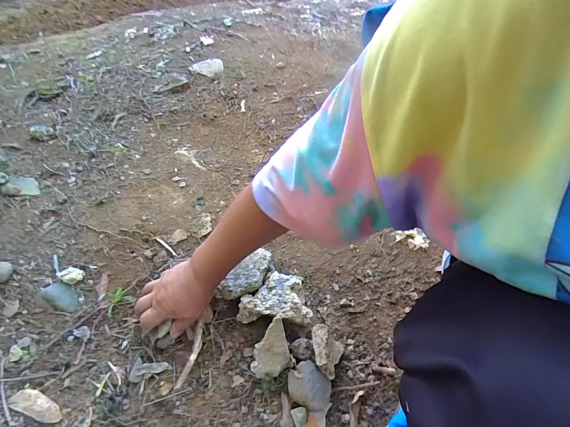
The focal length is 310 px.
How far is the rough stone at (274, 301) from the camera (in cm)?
51.4
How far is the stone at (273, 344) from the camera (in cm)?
46.8
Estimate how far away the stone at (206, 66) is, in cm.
98.5
